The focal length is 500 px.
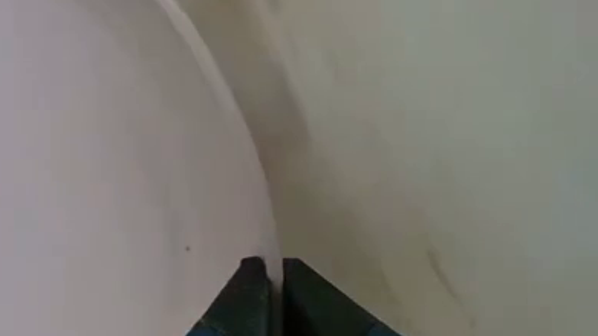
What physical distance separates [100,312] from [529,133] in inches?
5.09

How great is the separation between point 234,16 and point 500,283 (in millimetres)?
110

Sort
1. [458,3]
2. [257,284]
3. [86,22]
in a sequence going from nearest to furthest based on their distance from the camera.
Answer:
[257,284] → [86,22] → [458,3]

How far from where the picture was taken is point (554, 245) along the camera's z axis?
0.451 ft

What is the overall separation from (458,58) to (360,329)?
0.099m

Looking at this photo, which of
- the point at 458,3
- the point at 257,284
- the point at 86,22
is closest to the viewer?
the point at 257,284

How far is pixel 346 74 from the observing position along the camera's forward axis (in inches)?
5.94

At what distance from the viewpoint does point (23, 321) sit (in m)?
0.138

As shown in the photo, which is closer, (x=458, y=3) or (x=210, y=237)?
(x=210, y=237)

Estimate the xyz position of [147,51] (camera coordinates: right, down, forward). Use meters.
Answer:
(-0.041, -0.031, 0.129)

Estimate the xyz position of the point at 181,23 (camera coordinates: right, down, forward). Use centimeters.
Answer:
(-3.8, -4.7, 15.7)

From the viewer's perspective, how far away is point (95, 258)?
0.135 m

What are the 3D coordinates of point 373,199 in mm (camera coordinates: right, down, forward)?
(21, 9, 145)

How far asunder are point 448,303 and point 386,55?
0.236ft

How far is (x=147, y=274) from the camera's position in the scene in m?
0.132

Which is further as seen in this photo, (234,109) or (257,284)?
(234,109)

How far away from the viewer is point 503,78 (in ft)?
0.476

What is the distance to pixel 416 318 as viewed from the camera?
0.455 ft

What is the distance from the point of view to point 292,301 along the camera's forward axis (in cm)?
8.4

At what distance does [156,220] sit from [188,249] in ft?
0.040

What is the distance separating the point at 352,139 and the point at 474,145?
0.108 feet

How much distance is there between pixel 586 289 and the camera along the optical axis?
0.135 meters

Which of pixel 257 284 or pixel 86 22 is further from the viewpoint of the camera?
pixel 86 22
